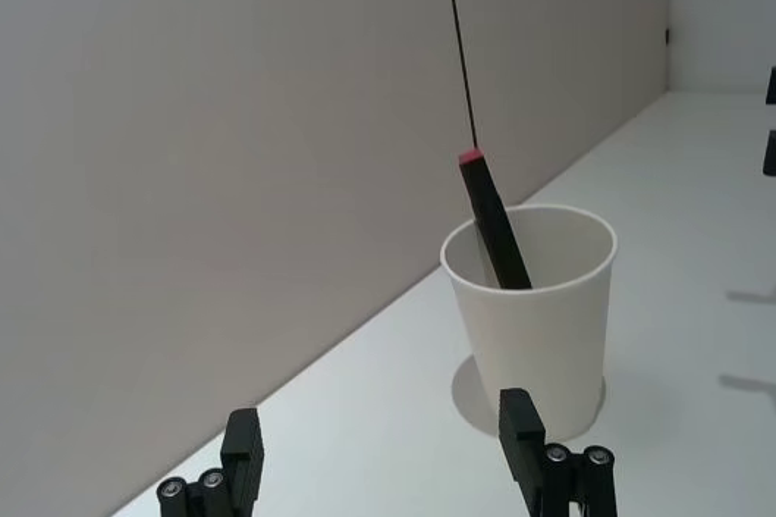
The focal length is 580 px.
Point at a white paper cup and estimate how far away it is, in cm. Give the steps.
Pixel: (539, 338)
Edges: (462, 313), (605, 328)
Size in the image = √((605 − 462)² + (328 − 313)²) = 144 px
Physical size ≈ 7.0 cm
Depth = focal length × physical size / size in the image = 580 × 7.0 / 144 = 28.2 cm
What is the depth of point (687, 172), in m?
0.565
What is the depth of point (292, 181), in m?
0.394
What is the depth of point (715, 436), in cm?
29.8
